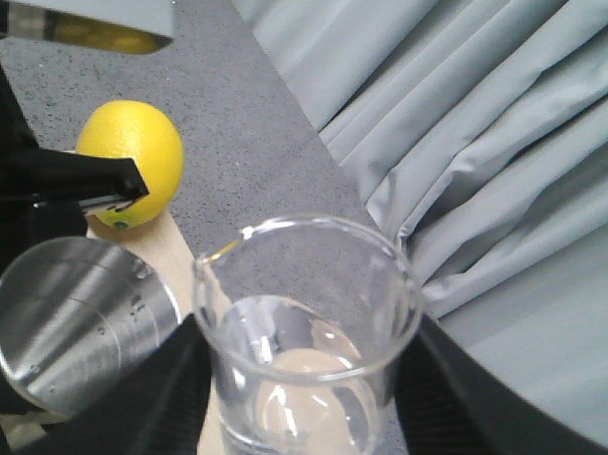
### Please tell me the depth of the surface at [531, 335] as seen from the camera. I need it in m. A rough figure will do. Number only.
0.56

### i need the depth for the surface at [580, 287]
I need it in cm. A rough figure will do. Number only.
53

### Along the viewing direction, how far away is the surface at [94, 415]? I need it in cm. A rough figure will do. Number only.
7

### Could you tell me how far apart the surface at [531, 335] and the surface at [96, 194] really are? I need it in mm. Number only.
521

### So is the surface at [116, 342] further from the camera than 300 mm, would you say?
No.

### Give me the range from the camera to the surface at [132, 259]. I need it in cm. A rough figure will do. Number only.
13

